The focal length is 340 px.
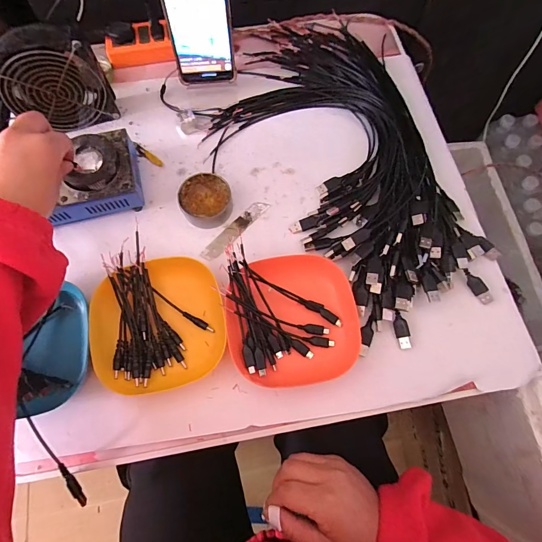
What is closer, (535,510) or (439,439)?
(535,510)

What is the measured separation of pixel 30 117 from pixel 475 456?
70.7cm

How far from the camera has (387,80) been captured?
493 millimetres

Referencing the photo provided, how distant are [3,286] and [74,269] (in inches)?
5.68

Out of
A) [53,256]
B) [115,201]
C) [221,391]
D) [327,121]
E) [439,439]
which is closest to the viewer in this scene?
[53,256]

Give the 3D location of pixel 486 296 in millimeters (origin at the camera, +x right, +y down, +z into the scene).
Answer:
(249, 29, 396)

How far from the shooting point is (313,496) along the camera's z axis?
30.5cm

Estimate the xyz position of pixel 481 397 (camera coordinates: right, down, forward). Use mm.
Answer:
(286, 172, 466)

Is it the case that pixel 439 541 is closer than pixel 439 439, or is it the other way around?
pixel 439 541

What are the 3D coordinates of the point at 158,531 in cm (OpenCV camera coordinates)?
(-13.2, 30.7, 40.3)

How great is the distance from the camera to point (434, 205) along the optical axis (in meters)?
0.41

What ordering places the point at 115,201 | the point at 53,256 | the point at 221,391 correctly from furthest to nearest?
the point at 115,201 → the point at 221,391 → the point at 53,256

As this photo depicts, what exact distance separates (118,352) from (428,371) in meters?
0.34

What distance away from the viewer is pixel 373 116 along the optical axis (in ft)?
1.51

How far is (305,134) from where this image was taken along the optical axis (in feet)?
1.59

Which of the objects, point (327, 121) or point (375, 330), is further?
point (327, 121)

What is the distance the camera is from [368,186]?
43.2cm

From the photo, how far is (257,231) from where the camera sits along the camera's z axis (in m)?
0.43

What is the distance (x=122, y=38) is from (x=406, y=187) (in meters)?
0.45

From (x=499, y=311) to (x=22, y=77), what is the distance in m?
0.62

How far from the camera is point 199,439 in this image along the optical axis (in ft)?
1.16

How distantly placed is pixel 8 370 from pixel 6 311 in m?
0.05

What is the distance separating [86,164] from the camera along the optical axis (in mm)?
397
